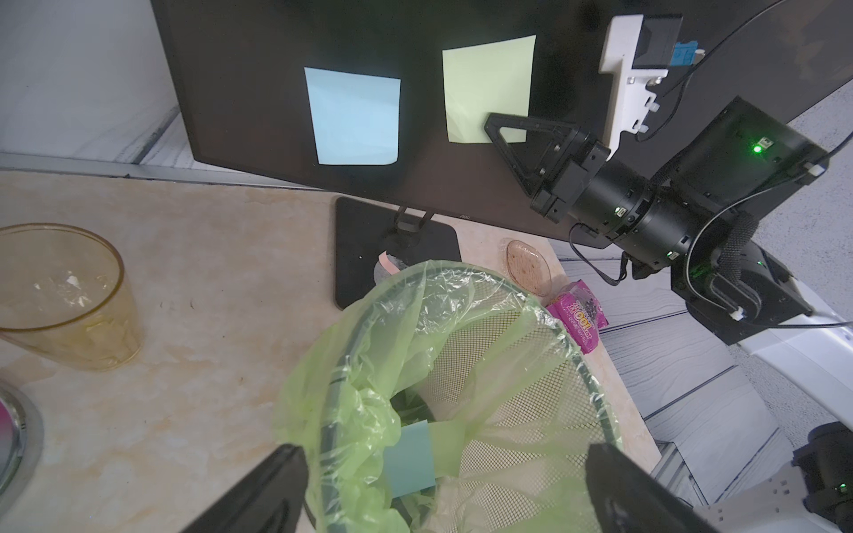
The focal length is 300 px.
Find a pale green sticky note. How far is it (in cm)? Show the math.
Location: (484, 83)
Edge pixels: (444, 93), (530, 88)
Size in pixels = sqrt((530 - 444)^2 + (93 - 88)^2) = 86 px
True size ≈ 7.3 cm
Distance from the camera = focal length * true size / size in pixels = 300 * 7.3 / 86 = 25.5 cm
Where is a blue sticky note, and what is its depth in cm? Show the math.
Location: (355, 120)
Edge pixels: (349, 165), (352, 73)
Size in pixels = sqrt((352 - 349)^2 + (165 - 73)^2) = 92 px
True size ≈ 8.1 cm
Distance from the camera = focal length * true size / size in pixels = 300 * 8.1 / 92 = 26.4 cm
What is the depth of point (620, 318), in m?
0.791
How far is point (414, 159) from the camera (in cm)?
31.6
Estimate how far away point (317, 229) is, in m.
0.482
